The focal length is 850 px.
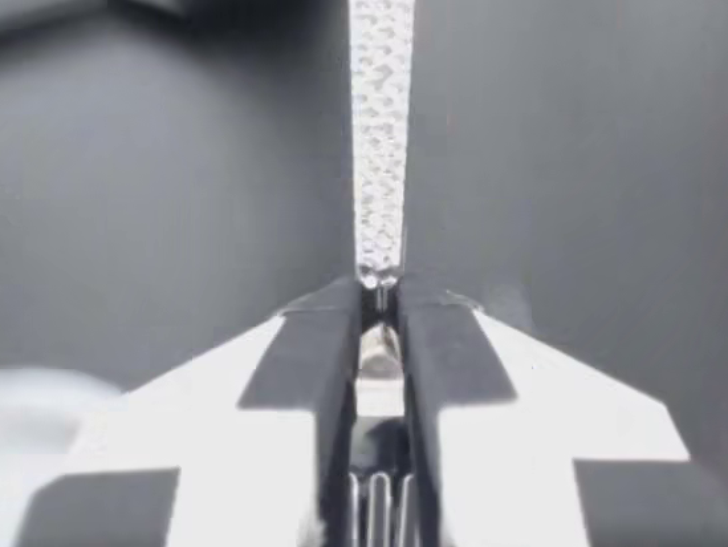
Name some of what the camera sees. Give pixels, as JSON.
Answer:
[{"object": "fork", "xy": [382, 118]}]

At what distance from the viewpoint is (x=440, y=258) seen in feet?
1.412

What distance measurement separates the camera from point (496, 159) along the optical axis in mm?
456

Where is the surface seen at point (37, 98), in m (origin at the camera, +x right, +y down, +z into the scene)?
(-0.218, -0.117, 0.568)

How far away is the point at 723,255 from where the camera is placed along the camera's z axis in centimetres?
39.6

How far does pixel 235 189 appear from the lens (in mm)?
485

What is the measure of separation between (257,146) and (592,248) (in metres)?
0.204

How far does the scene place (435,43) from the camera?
51.1cm

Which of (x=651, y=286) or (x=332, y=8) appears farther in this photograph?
(x=332, y=8)

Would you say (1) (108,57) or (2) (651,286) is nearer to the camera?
(2) (651,286)

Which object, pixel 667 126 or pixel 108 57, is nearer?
pixel 667 126

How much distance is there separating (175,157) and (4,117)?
0.141m

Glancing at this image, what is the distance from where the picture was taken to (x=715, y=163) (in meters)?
0.423

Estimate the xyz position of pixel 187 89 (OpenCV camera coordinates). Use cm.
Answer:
(-11.2, -11.7, 53.8)

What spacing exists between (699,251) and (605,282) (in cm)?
4.7

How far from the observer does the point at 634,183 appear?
42.8 cm

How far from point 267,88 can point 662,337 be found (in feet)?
0.924

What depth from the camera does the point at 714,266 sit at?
39.4 cm
